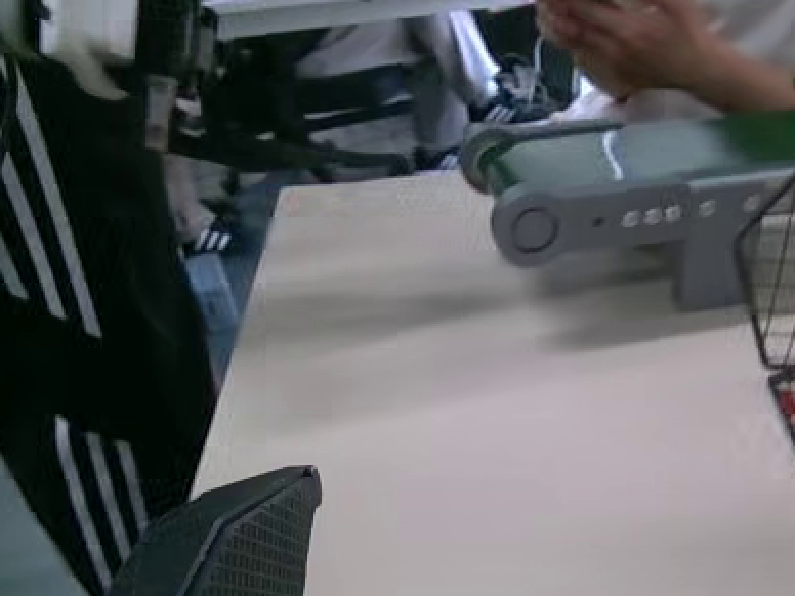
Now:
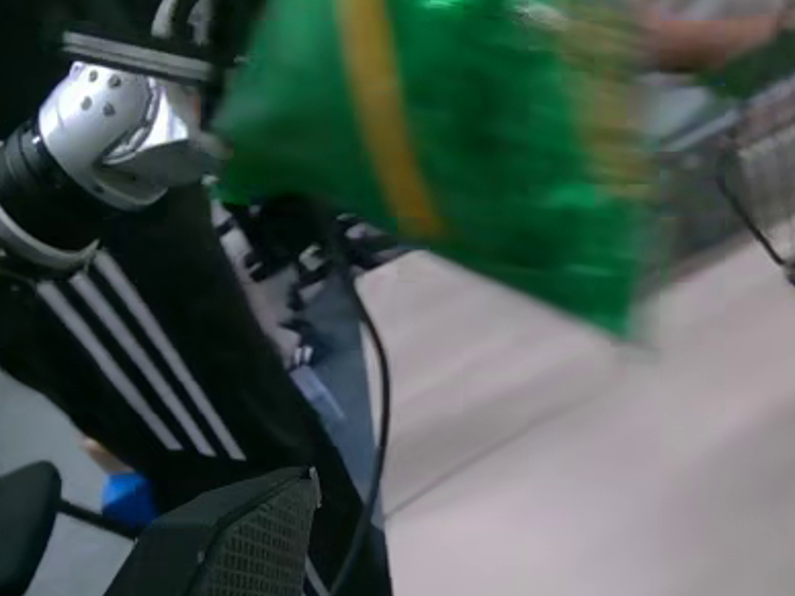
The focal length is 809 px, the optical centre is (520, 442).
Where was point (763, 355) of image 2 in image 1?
[715, 467]
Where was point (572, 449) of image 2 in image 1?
[452, 497]
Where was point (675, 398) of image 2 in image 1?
[596, 480]
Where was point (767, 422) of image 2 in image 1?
[696, 557]
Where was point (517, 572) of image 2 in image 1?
out of view
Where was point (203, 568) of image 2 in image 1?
on the gripper
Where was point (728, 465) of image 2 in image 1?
out of view
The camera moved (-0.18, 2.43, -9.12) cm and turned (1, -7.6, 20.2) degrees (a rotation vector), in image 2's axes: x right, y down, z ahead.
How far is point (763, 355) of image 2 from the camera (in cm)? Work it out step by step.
Same point in image 1: (715, 467)
Lens distortion: small
With the camera's turn undone = (715, 467) rotated by (-1, 7.6, -20.2) degrees = (830, 391)
Parallax in x = 830 - 763 = 67 px
Pixels from centre = 830 - 520 = 310 px
Depth = (focal length × move right - pixels from centre × move ahead) / parallax = (809 × (-0.18) - 310 × (-9.12)) / 67 = (-145.62 - (-2827.2)) / 67 = 2681.58 / 67 = 40.0 cm
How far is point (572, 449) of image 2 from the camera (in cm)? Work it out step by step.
Same point in image 1: (452, 497)
Lens distortion: small
With the camera's turn undone = (452, 497) rotated by (-1, 7.6, -20.2) degrees = (583, 512)
Parallax in y = 512 - 449 = 63 px
Pixels from centre = 512 - 442 = 70 px
Depth = (focal length × move down - pixels from centre × move ahead) / parallax = (809 × 2.43 - 70 × (-9.12)) / 63 = (1965.87 - (-638.4)) / 63 = 2604.27 / 63 = 41.3 cm
